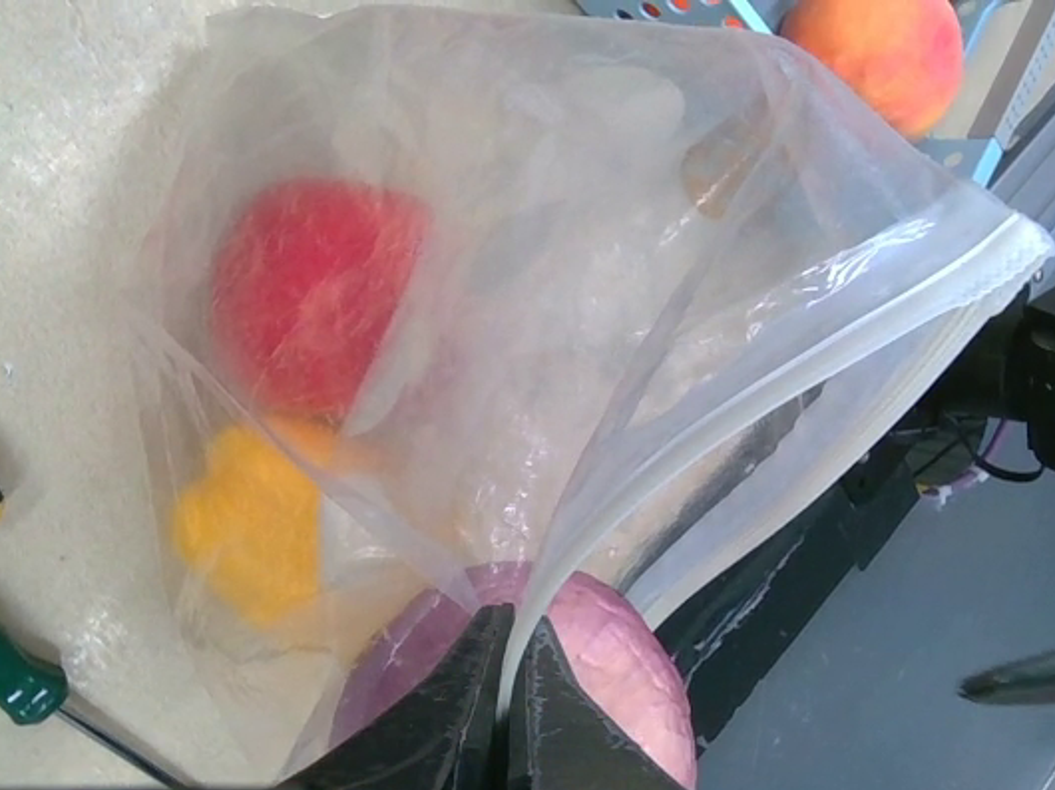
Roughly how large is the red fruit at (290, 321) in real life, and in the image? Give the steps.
Physical span ≈ 5.4 cm
Edge pixels: (256, 399), (352, 182)
Span in the image = √((352 − 256)² + (399 − 182)²) = 237 px
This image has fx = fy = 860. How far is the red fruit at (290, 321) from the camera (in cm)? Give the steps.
Depth = focal length × physical span ÷ span in the image = 860 × 5.4 ÷ 237 = 19.6 cm
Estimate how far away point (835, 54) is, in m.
0.358
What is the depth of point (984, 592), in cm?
61.6
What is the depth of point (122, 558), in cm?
28.7
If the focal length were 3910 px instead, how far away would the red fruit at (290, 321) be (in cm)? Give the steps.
Depth = focal length × physical span ÷ span in the image = 3910 × 5.4 ÷ 237 = 89.1 cm
